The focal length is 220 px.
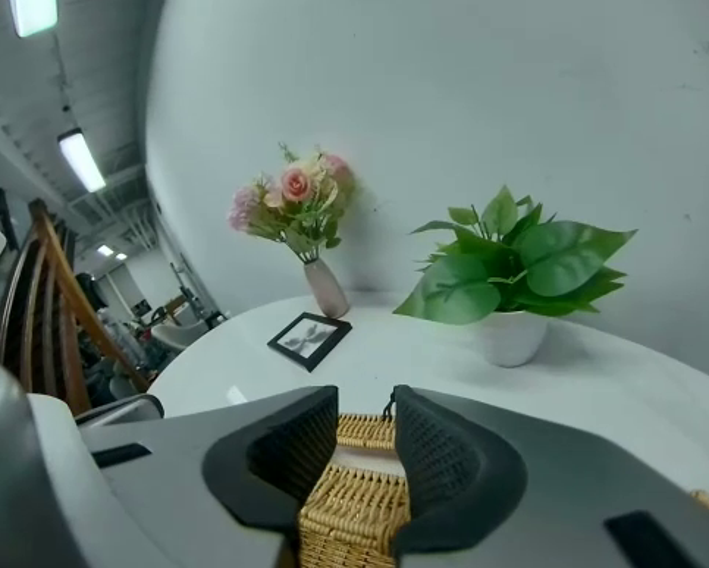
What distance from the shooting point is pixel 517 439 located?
0.06m

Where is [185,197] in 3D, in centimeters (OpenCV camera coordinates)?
(-104.0, -52.0, 112.7)

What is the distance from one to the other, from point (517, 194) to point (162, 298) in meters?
6.26

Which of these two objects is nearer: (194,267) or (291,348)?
(291,348)

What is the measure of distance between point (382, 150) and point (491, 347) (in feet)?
1.04

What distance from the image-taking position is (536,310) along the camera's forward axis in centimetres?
15.2

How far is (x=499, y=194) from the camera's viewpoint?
21.0cm

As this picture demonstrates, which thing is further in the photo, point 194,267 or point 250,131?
point 194,267

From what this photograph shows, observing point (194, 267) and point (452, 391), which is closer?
point (452, 391)

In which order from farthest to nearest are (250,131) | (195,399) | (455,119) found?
(250,131) > (195,399) > (455,119)

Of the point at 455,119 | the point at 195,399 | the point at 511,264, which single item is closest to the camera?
the point at 511,264

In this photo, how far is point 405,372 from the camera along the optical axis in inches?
11.35

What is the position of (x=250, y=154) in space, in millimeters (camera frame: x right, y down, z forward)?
(-282, -343, 514)

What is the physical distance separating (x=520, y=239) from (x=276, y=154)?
505 mm

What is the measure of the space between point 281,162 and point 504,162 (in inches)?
17.45

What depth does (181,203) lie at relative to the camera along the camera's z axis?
4.183ft

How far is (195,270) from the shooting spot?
2.38 meters

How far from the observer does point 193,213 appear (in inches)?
46.22

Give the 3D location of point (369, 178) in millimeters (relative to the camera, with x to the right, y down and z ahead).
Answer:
(24, -181, 356)

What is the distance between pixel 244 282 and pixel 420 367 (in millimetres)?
1068

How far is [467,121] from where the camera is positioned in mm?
223

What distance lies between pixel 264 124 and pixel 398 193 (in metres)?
0.36

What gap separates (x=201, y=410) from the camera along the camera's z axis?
35.6 cm
